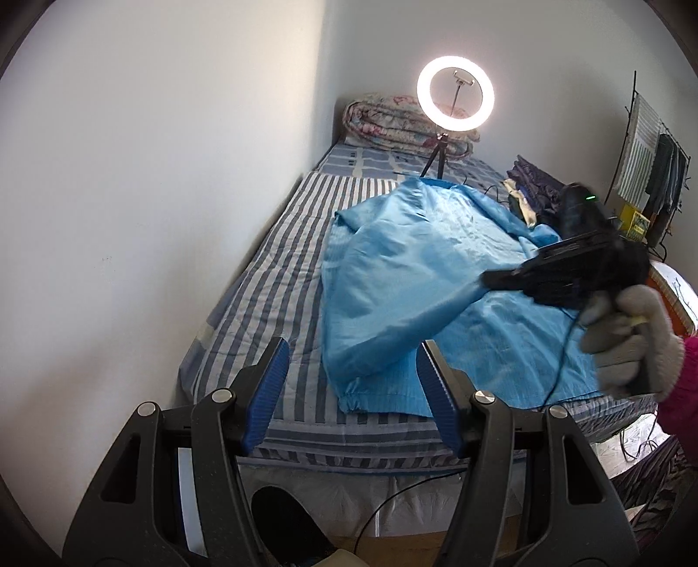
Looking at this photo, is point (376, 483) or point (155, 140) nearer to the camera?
point (155, 140)

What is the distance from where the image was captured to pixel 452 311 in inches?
9.09

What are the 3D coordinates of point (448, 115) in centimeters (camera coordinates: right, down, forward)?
(31.6, -51.8, 70.0)

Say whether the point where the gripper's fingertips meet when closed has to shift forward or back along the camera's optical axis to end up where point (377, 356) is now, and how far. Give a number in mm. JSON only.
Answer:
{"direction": "forward", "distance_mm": 118}

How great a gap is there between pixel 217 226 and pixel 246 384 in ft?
0.997

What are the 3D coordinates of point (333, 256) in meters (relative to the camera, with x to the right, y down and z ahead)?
(-0.027, -0.035, 0.440)

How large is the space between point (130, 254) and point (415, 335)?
26.6 cm

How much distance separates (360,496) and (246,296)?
430mm

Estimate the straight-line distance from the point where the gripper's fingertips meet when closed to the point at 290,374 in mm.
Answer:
175

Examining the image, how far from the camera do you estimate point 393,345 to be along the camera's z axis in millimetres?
243

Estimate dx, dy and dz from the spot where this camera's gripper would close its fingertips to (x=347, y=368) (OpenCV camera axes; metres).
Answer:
(-0.002, 0.056, 0.128)

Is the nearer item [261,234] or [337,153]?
[261,234]

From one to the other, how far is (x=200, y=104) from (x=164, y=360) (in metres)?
0.279

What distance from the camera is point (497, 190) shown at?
100.8 centimetres

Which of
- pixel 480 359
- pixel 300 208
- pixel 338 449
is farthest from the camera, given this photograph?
pixel 300 208

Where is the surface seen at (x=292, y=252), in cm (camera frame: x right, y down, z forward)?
(-9.9, -4.5, 45.5)

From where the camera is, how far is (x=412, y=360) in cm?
27.2

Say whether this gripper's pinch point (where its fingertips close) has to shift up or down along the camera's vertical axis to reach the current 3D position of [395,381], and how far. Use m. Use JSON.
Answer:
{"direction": "down", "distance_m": 0.069}

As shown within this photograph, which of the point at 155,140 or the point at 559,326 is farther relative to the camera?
the point at 559,326

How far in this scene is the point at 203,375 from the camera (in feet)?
0.828

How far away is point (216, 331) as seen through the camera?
0.313 meters

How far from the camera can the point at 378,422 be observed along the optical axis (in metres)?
0.242

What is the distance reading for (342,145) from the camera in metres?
1.265

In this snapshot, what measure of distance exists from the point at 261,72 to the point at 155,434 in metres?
0.467

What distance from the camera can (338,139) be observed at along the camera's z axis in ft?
4.247

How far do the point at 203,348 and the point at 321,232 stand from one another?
31.4 centimetres

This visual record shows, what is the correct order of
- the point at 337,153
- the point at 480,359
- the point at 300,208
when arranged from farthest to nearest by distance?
the point at 337,153, the point at 300,208, the point at 480,359
